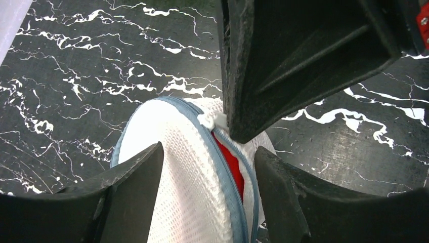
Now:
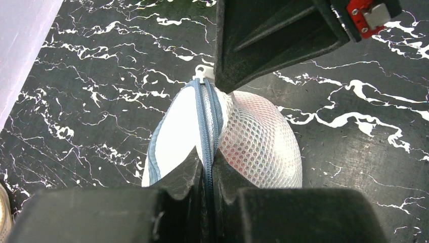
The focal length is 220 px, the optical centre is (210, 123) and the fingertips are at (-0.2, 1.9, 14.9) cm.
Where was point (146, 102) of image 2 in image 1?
[132, 95]
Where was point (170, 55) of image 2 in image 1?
[157, 47]
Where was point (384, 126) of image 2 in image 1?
[370, 123]
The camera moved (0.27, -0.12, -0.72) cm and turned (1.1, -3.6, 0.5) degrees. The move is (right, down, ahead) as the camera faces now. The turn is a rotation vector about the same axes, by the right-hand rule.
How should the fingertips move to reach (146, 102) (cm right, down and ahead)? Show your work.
Same point in image 1: (132, 95)
Lens distortion: small
Without the rotation = (132, 95) rotated by (-1.1, 3.6, -0.5) degrees = (147, 100)
Parallax in y = 100 - 102 = -2 px, too small to triangulate
Estimated depth ~ 35.1 cm
Right of the camera = (x - centre x) * depth / focal length = (146 - 210) * 35.1 / 220 = -10.2 cm
Down from the camera = (y - centre y) * depth / focal length = (102 - 123) * 35.1 / 220 = -3.4 cm
Offset = (right, down, depth) - fingertips = (-10.2, -3.4, 35.1) - (-0.2, 1.9, 14.9) = (-10.0, -5.3, 20.2) cm
Would closing now pinch that exact spot? no
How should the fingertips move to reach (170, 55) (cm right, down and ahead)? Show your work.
Same point in image 1: (157, 47)
Lens distortion: small
Without the rotation = (157, 47) rotated by (-1.1, 3.6, -0.5) degrees = (171, 53)
Parallax in y = 53 - 55 = -2 px, too small to triangulate
Estimated depth ~ 35.6 cm
Right of the camera ~ -6.6 cm
Down from the camera ~ -11.1 cm
Offset = (right, down, depth) - fingertips = (-6.6, -11.1, 35.6) - (-0.2, 1.9, 14.9) = (-6.4, -13.0, 20.7) cm
Would closing now pinch that exact spot? no
